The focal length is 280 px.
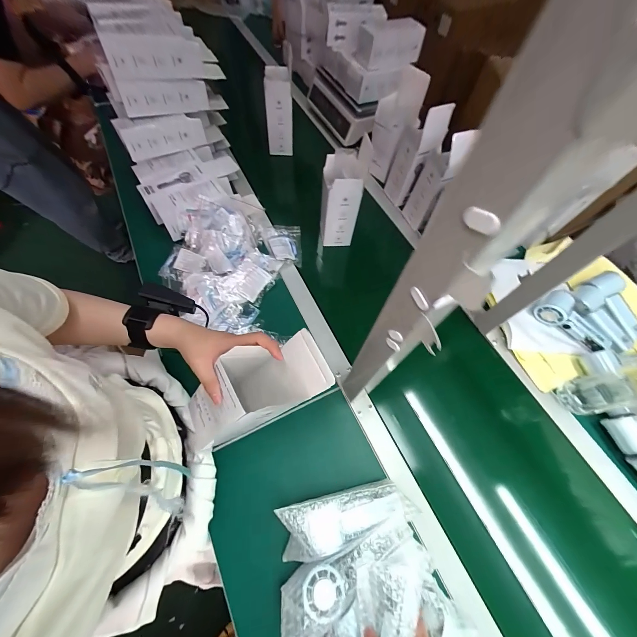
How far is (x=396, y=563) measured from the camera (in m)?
0.365

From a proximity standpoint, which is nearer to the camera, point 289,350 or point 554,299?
point 289,350

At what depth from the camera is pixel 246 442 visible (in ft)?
1.793

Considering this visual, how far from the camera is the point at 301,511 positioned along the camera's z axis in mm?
408

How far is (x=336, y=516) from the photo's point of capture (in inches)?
16.64

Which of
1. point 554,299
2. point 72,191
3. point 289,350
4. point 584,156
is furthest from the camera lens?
point 72,191

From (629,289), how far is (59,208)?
1.881m

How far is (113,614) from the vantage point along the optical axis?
32.8 centimetres

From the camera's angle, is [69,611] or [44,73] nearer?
[69,611]

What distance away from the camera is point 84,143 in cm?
166.5

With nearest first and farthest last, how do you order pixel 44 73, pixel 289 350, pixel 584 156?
1. pixel 584 156
2. pixel 289 350
3. pixel 44 73

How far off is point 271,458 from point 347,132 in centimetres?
90.2

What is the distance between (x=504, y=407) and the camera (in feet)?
2.362

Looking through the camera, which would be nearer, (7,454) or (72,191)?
(7,454)

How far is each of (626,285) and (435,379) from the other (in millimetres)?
478

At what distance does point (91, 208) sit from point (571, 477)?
6.743ft

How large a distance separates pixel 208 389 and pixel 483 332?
1.879ft

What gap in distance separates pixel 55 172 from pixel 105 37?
81.5cm

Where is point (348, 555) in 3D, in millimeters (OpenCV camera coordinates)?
(40, 319, 376)

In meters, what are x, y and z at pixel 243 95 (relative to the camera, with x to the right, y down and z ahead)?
(-0.216, -0.639, 0.802)

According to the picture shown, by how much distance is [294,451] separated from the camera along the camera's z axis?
1.785ft

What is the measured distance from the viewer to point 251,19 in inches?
48.94

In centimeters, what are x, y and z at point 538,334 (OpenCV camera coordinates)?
(50.4, 3.6, 64.1)
